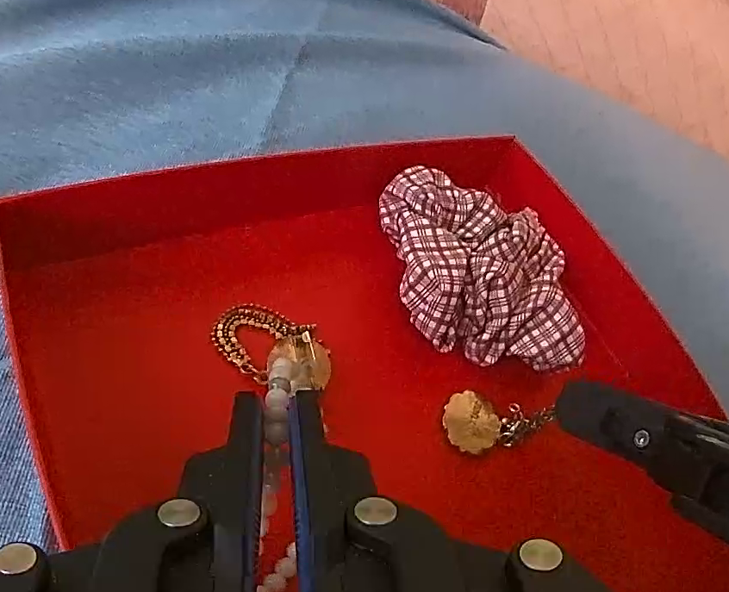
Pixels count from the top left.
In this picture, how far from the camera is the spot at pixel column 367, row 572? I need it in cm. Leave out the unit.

7.4

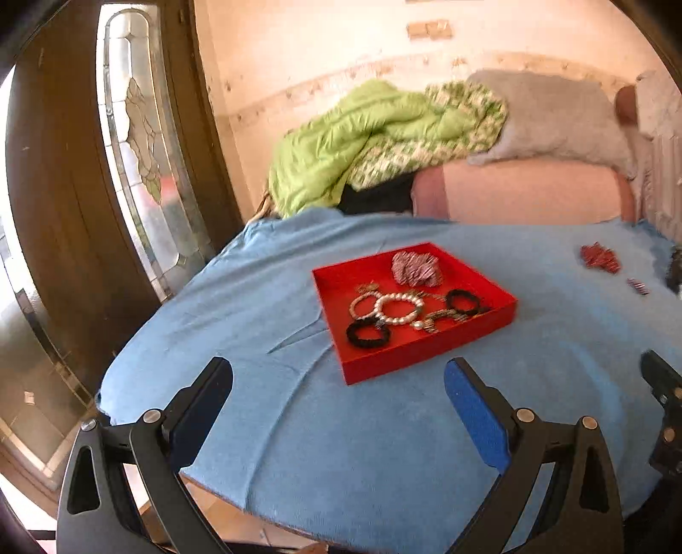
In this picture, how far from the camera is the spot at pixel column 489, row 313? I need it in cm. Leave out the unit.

27.5

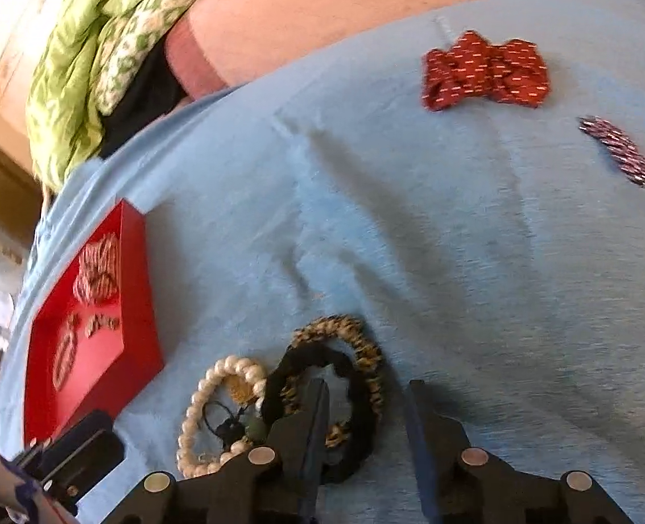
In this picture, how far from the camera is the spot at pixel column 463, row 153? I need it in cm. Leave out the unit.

19.0

